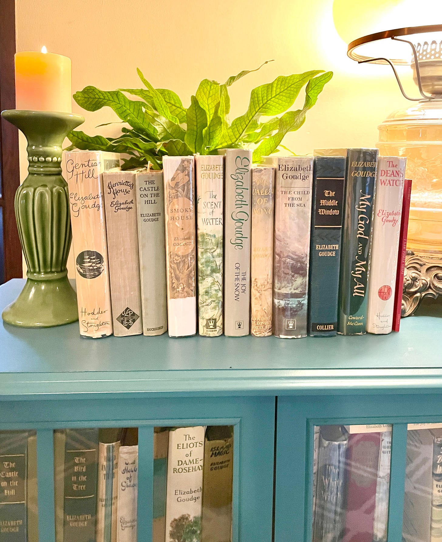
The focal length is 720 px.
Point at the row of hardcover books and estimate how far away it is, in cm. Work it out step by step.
Position in the image: (238, 243)
Edges: (72, 243), (406, 240)
Span in pixels = sqrt((406 - 72)**2 + (243 - 240)**2) = 334 px
True span ~ 38.1 cm
Distance from the camera = focal length * true span / span in pixels = 720 * 38.1 / 334 = 82.1 cm
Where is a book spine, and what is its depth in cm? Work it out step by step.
Position in the image: (237, 243)
Edges: (236, 335), (239, 150)
Span in pixels = sqrt((239 - 236)**2 + (335 - 150)**2) = 185 px
True span ~ 21.2 cm
Distance from the camera = focal length * true span / span in pixels = 720 * 21.2 / 185 = 82.5 cm
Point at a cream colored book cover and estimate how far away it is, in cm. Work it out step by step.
Position in the image: (90, 238)
Edges: (85, 151), (95, 337)
Span in pixels = sqrt((95 - 85)**2 + (337 - 151)**2) = 186 px
True span ~ 21.0 cm
Distance from the camera = focal length * true span / span in pixels = 720 * 21.0 / 186 = 81.3 cm
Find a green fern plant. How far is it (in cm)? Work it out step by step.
Position in the image: (198, 119)
Edges: (67, 136), (312, 106)
Span in pixels = sqrt((312 - 67)**2 + (136 - 106)**2) = 247 px
True span ~ 29.6 cm
Distance from the camera = focal length * true span / span in pixels = 720 * 29.6 / 247 = 86.3 cm
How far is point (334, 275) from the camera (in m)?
0.833
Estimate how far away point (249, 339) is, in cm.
83.1
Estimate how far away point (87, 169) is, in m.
0.790
